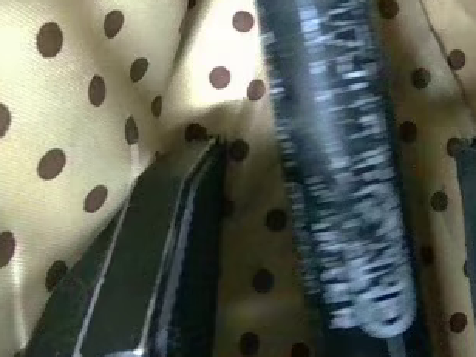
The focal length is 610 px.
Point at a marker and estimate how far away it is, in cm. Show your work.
Pixel: (334, 125)
Edge pixels: (280, 146), (393, 127)
Span in the image = sqrt((393 - 280)^2 + (146 - 127)^2) = 115 px
Real span ≈ 1.7 cm
Distance = focal length * real span / span in the image = 610 * 1.7 / 115 = 9.0 cm
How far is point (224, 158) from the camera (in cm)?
9.3
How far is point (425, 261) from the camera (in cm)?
11.0
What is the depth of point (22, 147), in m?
0.072
